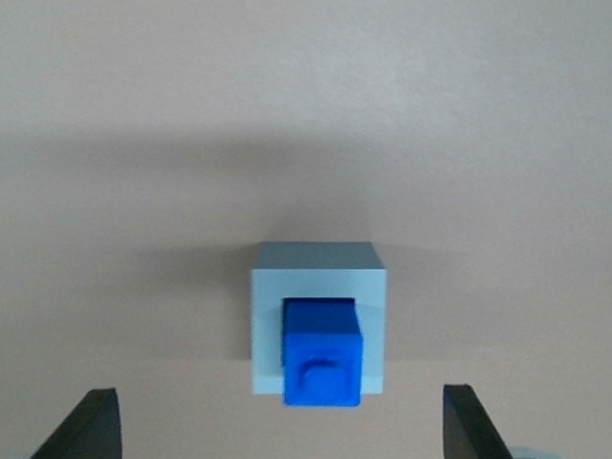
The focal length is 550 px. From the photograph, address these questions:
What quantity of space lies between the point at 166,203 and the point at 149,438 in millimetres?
205

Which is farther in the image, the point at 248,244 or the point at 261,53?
the point at 248,244

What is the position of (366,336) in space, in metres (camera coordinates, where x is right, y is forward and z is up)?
(0.042, 0.382, -0.074)

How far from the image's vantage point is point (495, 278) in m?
0.45

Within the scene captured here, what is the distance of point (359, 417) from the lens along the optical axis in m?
0.48

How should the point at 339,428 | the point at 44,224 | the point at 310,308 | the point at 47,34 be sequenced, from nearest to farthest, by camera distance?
1. the point at 310,308
2. the point at 47,34
3. the point at 44,224
4. the point at 339,428

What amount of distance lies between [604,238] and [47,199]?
45.6 centimetres

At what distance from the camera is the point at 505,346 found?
0.47 m

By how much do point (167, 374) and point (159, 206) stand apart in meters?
0.14

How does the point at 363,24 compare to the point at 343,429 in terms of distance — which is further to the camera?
the point at 343,429

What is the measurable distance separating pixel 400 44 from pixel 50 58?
0.27m

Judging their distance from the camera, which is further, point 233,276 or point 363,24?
point 233,276

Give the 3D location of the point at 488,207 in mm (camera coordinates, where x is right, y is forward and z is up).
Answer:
(149, 442, 18)

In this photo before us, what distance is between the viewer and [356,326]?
0.33 metres

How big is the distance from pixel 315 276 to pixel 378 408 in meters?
0.17

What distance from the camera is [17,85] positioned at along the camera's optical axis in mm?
419

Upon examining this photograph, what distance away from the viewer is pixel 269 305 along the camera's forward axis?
377 millimetres

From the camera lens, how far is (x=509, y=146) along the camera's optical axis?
0.43 m

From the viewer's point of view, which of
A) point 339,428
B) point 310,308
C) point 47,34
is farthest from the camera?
point 339,428

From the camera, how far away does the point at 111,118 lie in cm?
42.5

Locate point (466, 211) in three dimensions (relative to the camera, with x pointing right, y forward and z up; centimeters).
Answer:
(13.1, 44.3, 1.5)

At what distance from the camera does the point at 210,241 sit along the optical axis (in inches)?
17.56

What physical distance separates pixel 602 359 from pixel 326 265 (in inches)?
10.74
